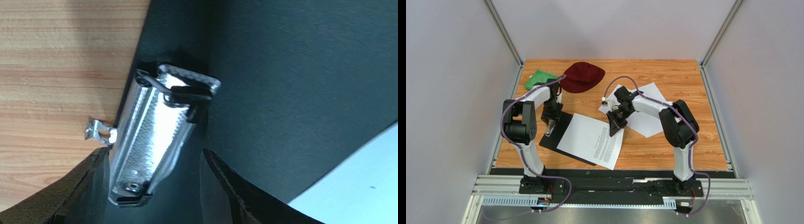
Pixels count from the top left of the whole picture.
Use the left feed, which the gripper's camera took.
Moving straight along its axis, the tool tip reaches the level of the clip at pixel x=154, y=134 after 0.7 cm.
